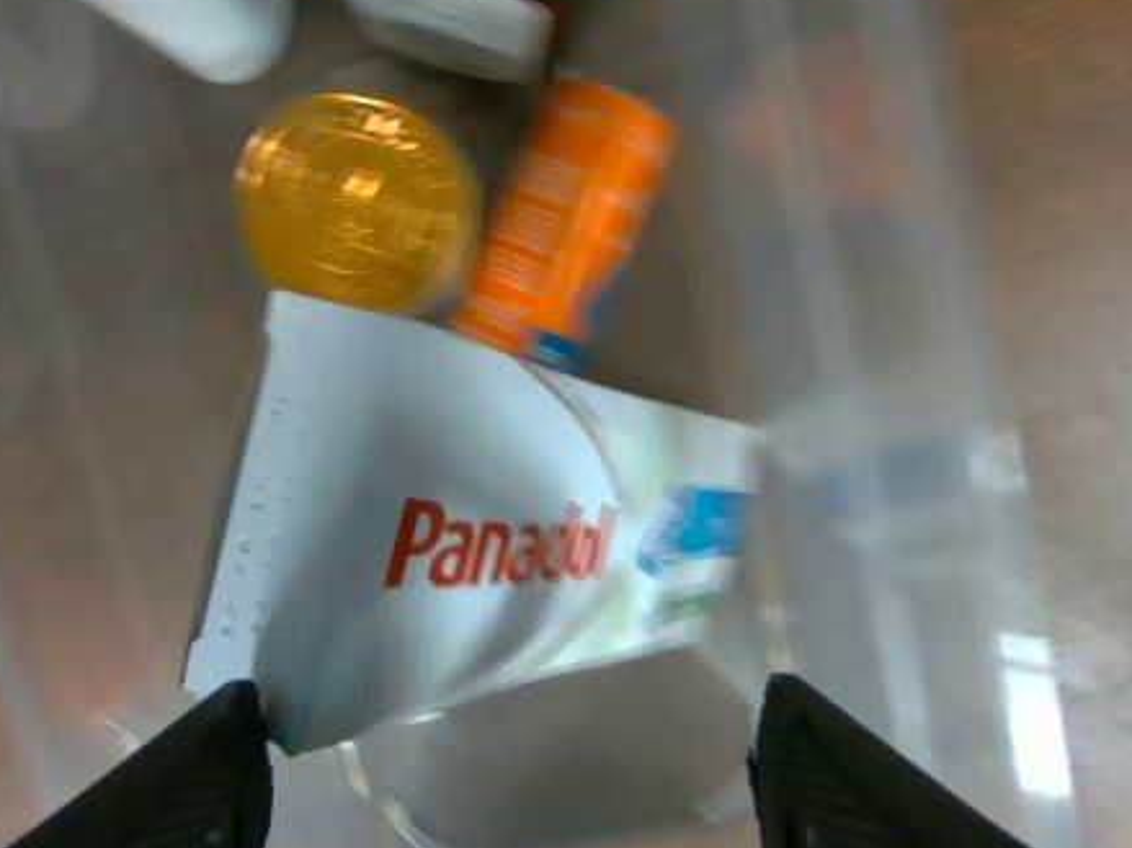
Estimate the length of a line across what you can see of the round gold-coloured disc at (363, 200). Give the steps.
True size ≈ 4.1 cm
Edge pixels: (239, 170), (472, 228)
Size in the image = √((472 − 239)² + (228 − 170)²) = 240 px
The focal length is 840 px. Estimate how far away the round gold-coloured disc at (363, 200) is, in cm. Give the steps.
Distance from the camera = focal length × true size / size in the image = 840 × 4.1 / 240 = 14.3 cm
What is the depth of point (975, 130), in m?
0.20
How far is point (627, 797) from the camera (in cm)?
21.8
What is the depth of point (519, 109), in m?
0.20
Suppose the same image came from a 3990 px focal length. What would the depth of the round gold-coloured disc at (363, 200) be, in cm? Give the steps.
Distance from the camera = focal length × true size / size in the image = 3990 × 4.1 / 240 = 68.2 cm
